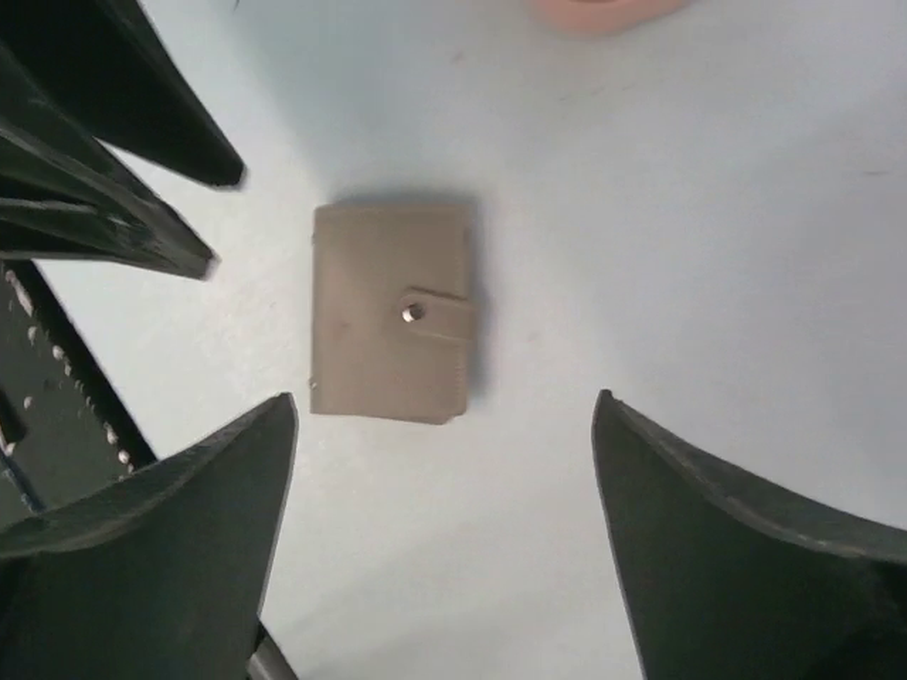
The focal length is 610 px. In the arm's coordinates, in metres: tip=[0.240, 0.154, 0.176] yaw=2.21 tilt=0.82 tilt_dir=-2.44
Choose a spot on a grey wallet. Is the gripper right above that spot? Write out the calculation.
Grey wallet: at (396, 318)
Where the gripper would land: (464, 350)
Gap right in the picture ≈ -0.034 m
Gap up in the picture ≈ 0.016 m
Picture right, in the arm's axes = (cos(yaw), sin(yaw)) = (cos(2.21), sin(2.21)) = (-0.597, 0.803)
Picture up, in the arm's axes = (-sin(yaw), cos(yaw)) = (-0.803, -0.597)
Move = gap right × picture right + gap up × picture up = -0.034 × (-0.597, 0.803) + 0.016 × (-0.803, -0.597) = (0.007, -0.037) m
Goal = tip + move = (0.240, 0.154) + (0.007, -0.037) = (0.247, 0.117) m
Length of the move = √(0.007² + (-0.037)²) = 0.038 m
Lined up (within 0.02 m)? 0.038 ≥ 0.02, so no
